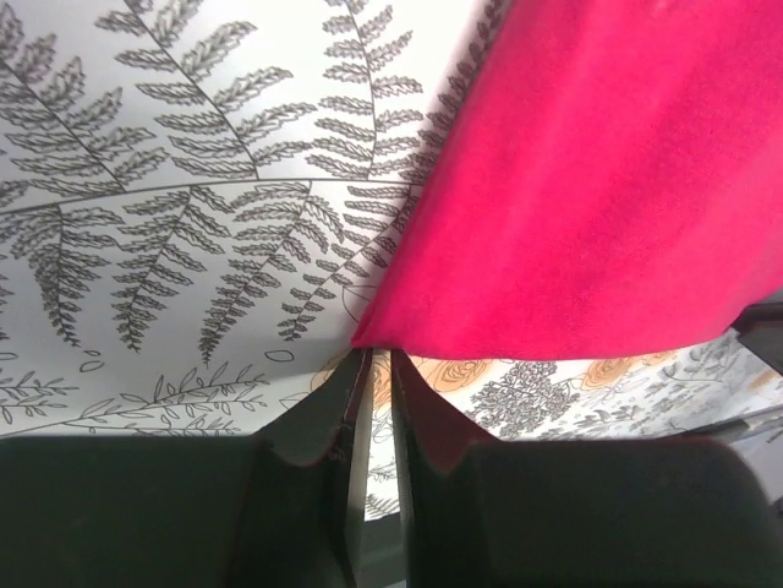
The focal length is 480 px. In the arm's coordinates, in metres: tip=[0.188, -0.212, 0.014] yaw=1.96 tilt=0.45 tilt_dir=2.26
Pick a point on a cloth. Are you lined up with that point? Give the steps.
Cloth: pixel (600, 213)
Where the gripper would land: (377, 356)
Gap right in the picture ≈ 0.066 m
Gap up in the picture ≈ 0.040 m
Picture right, in the arm's axes = (cos(yaw), sin(yaw)) = (cos(1.96), sin(1.96)) = (-0.379, 0.925)
Picture up, in the arm's axes = (-sin(yaw), cos(yaw)) = (-0.925, -0.379)
Move = gap right × picture right + gap up × picture up = 0.066 × (-0.379, 0.925) + 0.040 × (-0.925, -0.379) = (-0.062, 0.046) m
New position = tip + move = (0.188, -0.212) + (-0.062, 0.046) = (0.126, -0.166) m
Length of the move = √((-0.062)² + 0.046²) = 0.077 m
Lined up (within 0.02 m)? 0.077 ≥ 0.02, so no
